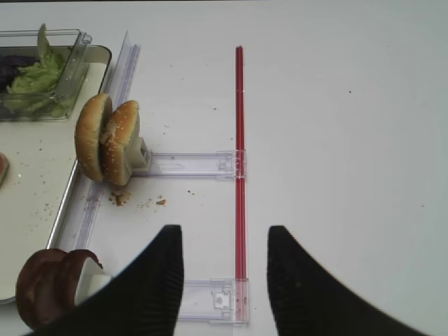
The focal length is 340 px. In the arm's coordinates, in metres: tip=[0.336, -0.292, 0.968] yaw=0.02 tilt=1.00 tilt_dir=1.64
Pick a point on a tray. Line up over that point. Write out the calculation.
Tray: pixel (64, 203)
Going straight down, the gripper lands: below the picture
Gap right in the picture ~ -0.187 m
Gap up in the picture ~ 0.133 m
Picture right, in the arm's axes = (cos(yaw), sin(yaw)) = (cos(0.02), sin(0.02)) = (1.000, 0.020)
Picture up, in the arm's axes = (-sin(yaw), cos(yaw)) = (-0.020, 1.000)
Move = gap right * picture right + gap up * picture up = -0.187 * (1.000, 0.020) + 0.133 * (-0.020, 1.000) = (-0.190, 0.129) m
Target = tip + move = (0.336, -0.292) + (-0.190, 0.129) = (0.146, -0.163) m
Distance to move = sqrt((-0.190)**2 + 0.129**2) = 0.230 m
Lined up before moving (within 0.02 m)? 0.230 >= 0.02, so no
